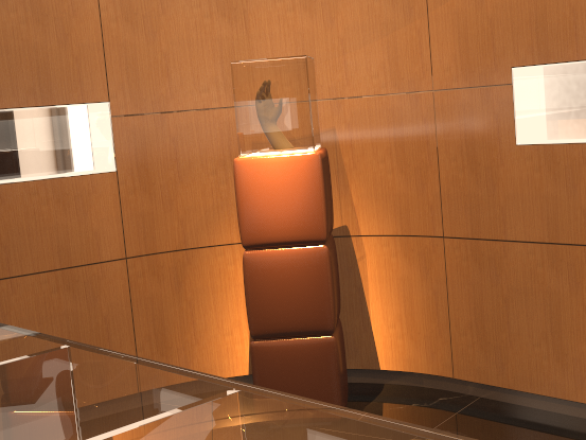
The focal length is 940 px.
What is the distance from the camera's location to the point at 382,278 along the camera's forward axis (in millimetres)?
5640

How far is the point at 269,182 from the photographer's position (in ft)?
16.1

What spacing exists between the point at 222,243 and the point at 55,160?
3.61ft

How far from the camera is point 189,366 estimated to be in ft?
19.1

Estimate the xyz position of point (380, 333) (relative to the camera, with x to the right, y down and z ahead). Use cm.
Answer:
(54, 69, 570)

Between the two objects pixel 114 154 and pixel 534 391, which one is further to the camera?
pixel 114 154

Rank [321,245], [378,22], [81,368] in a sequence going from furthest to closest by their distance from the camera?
[378,22] → [321,245] → [81,368]

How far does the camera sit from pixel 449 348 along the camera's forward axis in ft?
17.7

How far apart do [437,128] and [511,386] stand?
4.88ft

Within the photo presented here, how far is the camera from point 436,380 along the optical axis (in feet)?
18.3

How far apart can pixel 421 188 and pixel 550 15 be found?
4.19 ft

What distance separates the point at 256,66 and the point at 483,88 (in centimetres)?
121

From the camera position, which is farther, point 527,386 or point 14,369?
point 527,386

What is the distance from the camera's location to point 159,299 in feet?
18.8

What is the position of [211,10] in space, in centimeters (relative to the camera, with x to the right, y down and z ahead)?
(-48, -125, 565)

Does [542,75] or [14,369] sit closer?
[14,369]

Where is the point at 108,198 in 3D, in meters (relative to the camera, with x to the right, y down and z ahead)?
(-1.06, -0.12, 5.55)

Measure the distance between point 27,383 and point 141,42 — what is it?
12.7 ft

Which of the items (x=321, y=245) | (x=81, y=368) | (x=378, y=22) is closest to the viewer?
(x=81, y=368)

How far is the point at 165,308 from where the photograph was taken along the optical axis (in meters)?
5.76

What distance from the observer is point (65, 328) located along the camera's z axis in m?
5.46

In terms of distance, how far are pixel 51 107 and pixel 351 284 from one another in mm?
2024

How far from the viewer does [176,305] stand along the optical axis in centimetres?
578
